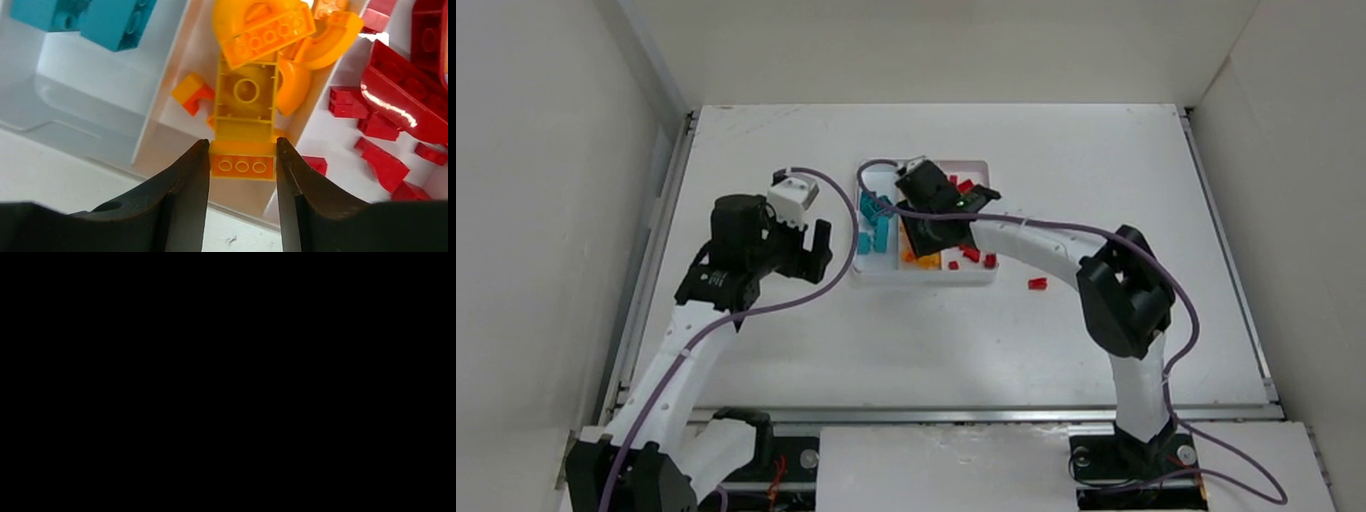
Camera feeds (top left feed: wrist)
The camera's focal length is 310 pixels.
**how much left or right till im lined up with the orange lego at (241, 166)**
left 1 millimeter

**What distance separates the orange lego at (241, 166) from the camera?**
~146 millimeters

